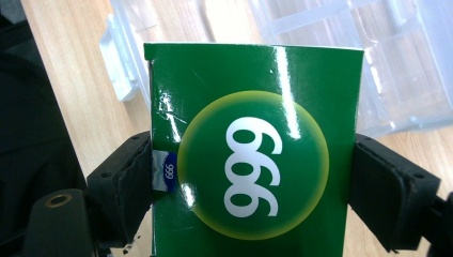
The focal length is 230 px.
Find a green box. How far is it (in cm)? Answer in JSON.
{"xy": [253, 104], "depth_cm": 8.2}
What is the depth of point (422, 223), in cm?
6.4
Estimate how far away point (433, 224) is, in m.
0.061
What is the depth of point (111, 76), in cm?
24.2
